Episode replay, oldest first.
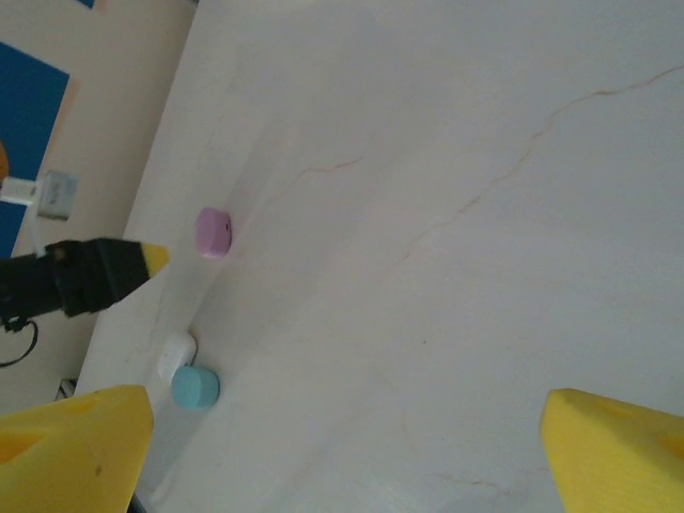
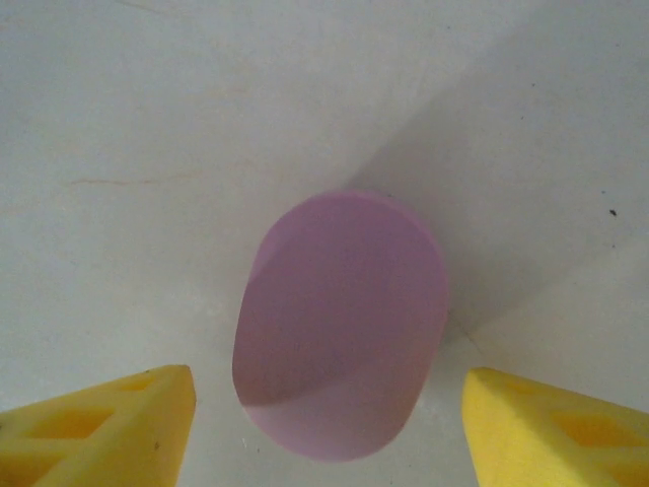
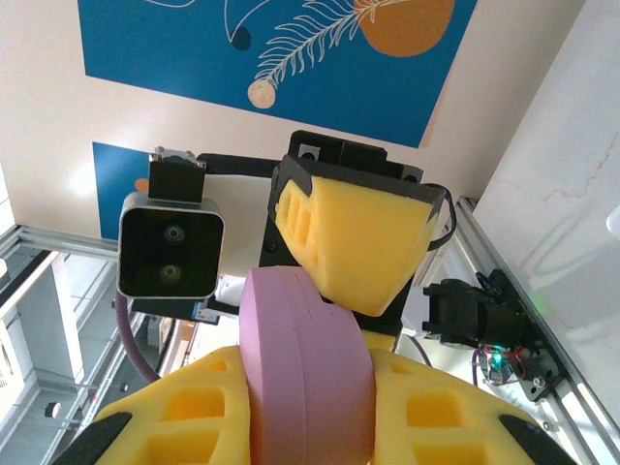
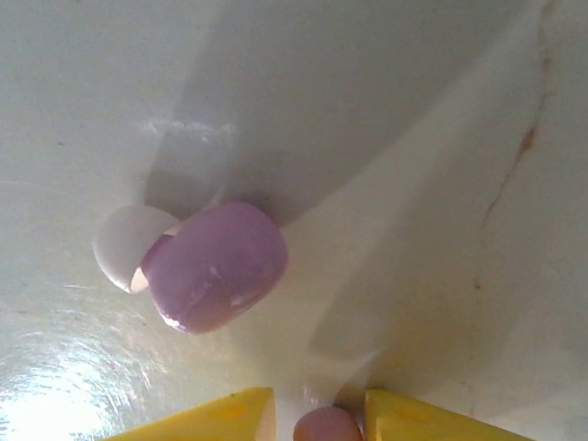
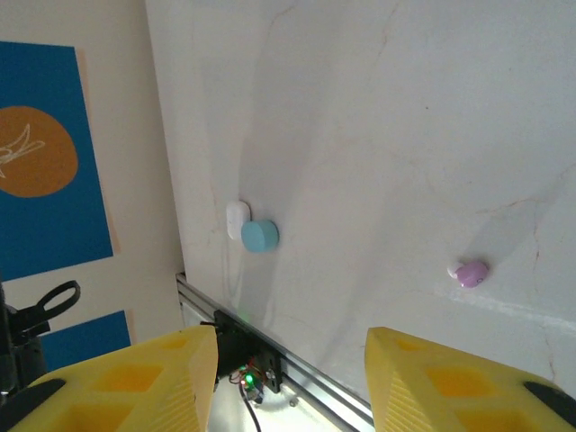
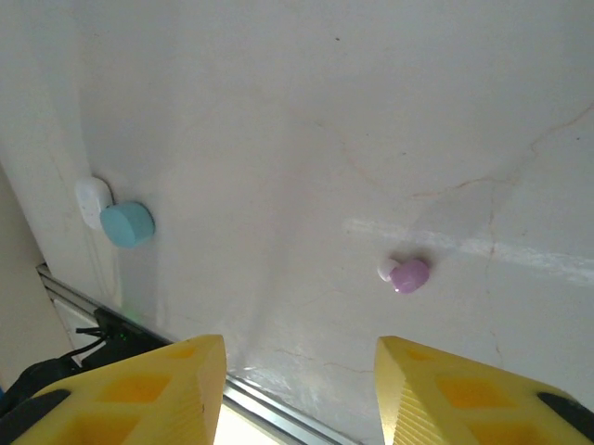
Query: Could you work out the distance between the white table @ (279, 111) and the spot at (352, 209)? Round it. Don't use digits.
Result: Seven centimetres
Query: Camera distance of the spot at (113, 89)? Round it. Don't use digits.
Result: Thirty centimetres
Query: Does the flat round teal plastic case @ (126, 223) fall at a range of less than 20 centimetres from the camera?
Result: No
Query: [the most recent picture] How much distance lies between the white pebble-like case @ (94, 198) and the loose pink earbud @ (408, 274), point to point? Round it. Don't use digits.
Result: Thirty-one centimetres
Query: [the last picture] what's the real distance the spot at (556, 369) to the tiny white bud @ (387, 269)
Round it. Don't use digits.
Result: Nine centimetres
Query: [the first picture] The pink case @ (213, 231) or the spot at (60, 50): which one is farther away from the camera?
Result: The spot at (60, 50)
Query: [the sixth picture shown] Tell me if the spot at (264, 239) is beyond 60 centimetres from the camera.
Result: No
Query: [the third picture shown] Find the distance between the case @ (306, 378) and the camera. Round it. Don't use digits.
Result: Seven centimetres
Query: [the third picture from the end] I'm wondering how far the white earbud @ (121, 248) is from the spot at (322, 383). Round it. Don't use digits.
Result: Five centimetres
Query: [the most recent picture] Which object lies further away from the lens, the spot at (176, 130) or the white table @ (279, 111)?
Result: The spot at (176, 130)
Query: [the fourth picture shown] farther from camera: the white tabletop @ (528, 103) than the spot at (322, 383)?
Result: No
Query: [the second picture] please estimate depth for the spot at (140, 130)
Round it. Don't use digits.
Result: Ten centimetres
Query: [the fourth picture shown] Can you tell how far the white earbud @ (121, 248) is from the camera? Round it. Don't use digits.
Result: Six centimetres
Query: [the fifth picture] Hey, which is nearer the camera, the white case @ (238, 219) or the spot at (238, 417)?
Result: The white case @ (238, 219)
